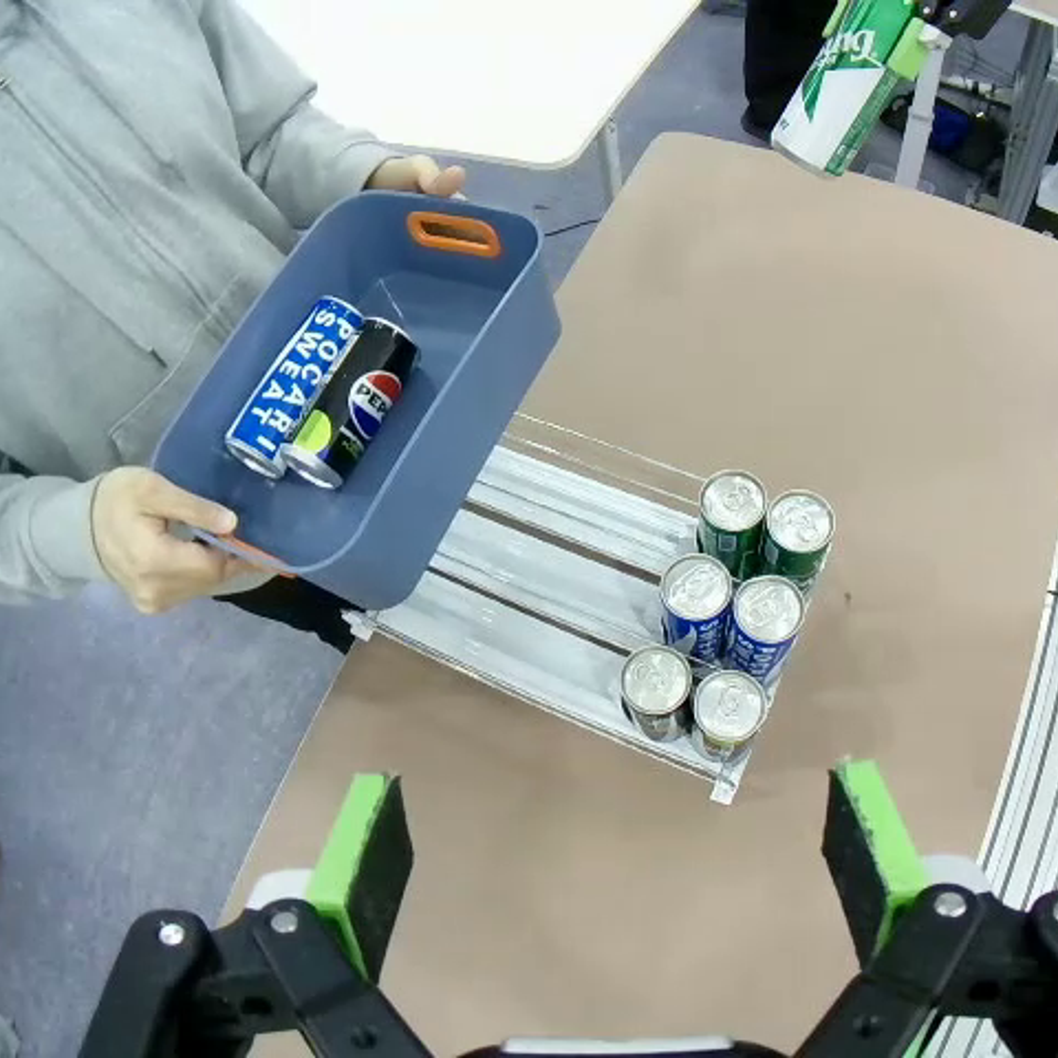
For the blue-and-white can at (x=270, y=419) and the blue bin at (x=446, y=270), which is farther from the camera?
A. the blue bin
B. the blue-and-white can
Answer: A
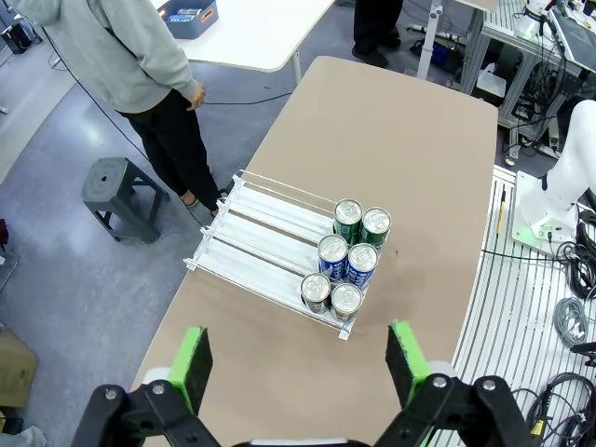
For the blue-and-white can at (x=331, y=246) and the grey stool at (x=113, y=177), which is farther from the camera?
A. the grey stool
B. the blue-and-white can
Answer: A
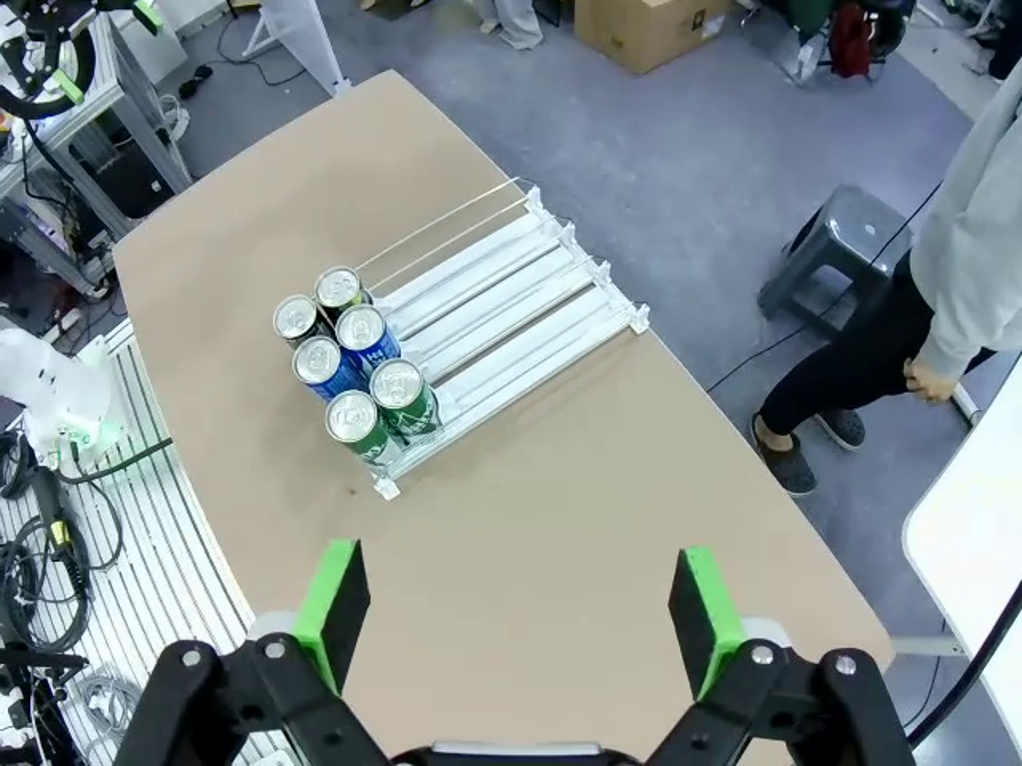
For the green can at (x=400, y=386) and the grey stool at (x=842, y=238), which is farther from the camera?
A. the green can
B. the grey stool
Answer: B
